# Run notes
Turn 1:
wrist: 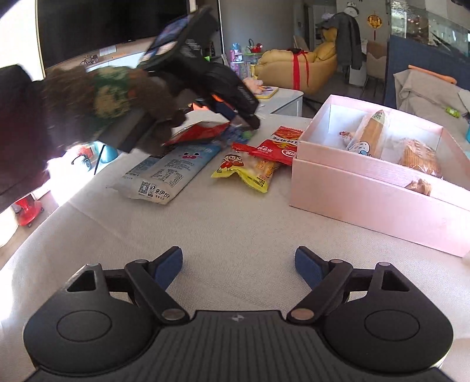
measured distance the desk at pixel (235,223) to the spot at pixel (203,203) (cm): 4.4
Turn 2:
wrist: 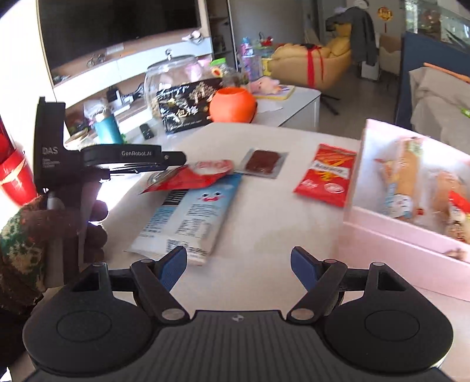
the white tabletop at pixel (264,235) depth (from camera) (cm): 21.5
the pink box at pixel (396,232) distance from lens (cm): 12.6
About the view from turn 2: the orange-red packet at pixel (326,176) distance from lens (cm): 25.9
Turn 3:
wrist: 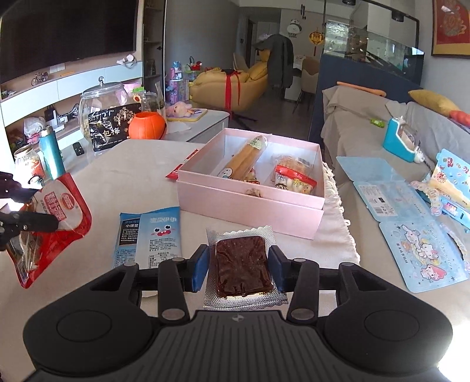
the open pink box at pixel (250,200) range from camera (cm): 27.2
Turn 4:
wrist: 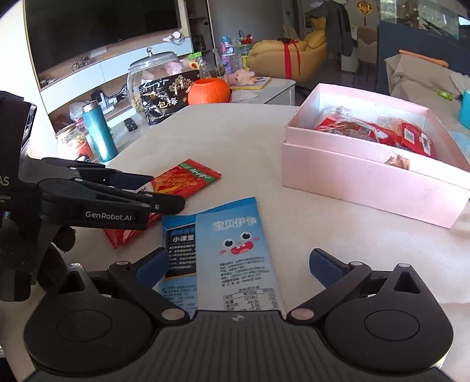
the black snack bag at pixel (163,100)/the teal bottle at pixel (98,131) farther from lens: black snack bag
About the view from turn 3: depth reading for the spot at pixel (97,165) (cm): 42.9
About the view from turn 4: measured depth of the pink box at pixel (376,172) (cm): 16.0
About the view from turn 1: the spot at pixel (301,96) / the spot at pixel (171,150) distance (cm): 95.3
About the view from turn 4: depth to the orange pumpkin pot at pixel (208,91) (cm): 63.2
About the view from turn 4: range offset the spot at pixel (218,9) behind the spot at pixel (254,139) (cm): 198.7
